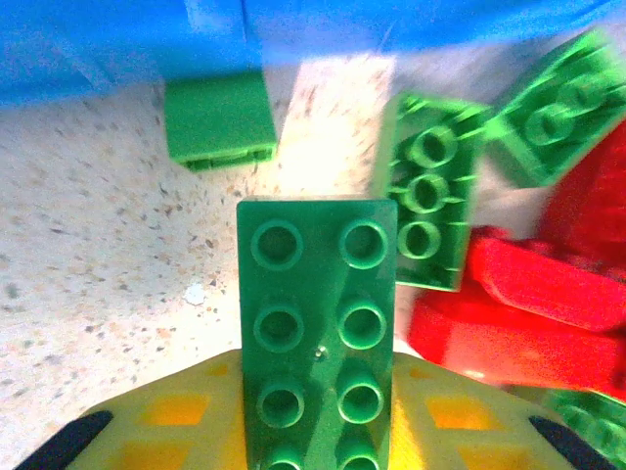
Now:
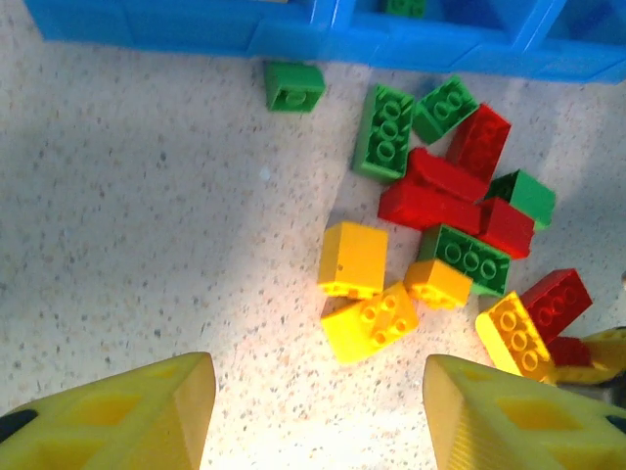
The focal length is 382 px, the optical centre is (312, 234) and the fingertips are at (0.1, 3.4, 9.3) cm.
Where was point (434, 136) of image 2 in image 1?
[528, 181]
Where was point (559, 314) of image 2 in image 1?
out of view
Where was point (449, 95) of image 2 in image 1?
[566, 84]
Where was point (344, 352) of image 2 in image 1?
out of view
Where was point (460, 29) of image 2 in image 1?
out of view
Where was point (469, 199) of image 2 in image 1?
[594, 325]
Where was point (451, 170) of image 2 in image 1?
[552, 267]
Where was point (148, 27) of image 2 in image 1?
out of view
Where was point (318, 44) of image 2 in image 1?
[247, 49]
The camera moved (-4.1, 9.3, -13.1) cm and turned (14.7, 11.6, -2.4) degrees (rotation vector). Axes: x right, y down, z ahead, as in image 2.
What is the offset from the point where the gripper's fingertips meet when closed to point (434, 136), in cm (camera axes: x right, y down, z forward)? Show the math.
Match in image 1: (528, 181)
Lens distortion: small
With the camera's turn undone = (528, 181) rotated by (-14.7, -11.6, 2.4) degrees = (435, 287)
Disparity in y = 287 - 136 = 151 px
Pixels from centre = 287 - 234 = 53 px
Depth = (focal length · move down - pixels from centre · move ahead) / disparity = (382 · 9.3 - 53 · (-13.1)) / 151 = (3552.6 - (-694.3)) / 151 = 4246.9 / 151 = 28.1 cm
Right of the camera = (x - centre x) · depth / focal length = (434 - 312) · 28.1 / 382 = 9.0 cm
Down from the camera = (y - centre y) · depth / focal length = (136 - 234) · 28.1 / 382 = -7.2 cm
From the fingertips = (right, down, depth) - fingertips = (9.0, -7.2, 28.1) - (0.1, 3.4, 9.3) = (8.9, -10.6, 18.8) cm
Between the fingers? no
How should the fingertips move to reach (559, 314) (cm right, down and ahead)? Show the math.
Match in image 1: out of view, so can't triangulate
Depth ≈ 28.3 cm
Right of the camera ≈ 18.5 cm
Down from the camera ≈ 6.0 cm
From the fingertips = (right, down, depth) - fingertips = (18.5, 6.0, 28.3) - (0.1, 3.4, 9.3) = (18.4, 2.6, 19.0) cm
Between the fingers? no
